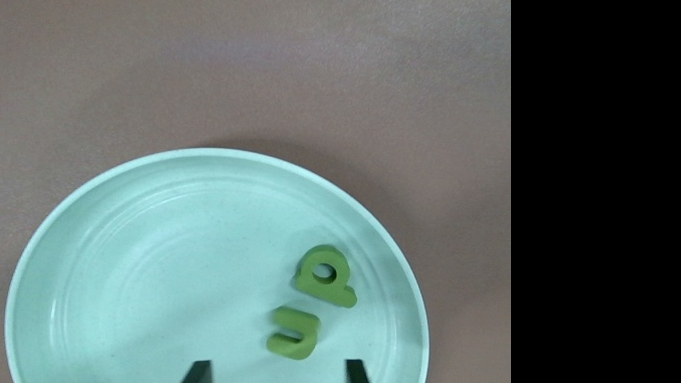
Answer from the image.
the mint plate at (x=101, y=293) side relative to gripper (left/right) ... Left
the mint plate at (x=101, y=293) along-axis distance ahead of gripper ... 4 cm
